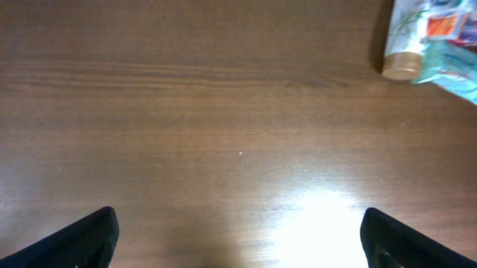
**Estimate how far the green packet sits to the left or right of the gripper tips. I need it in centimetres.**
Right by 31.9 centimeters

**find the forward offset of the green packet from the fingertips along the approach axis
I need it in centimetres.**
30.2 centimeters

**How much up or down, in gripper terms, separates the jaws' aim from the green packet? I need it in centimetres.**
Up by 1.8 centimeters

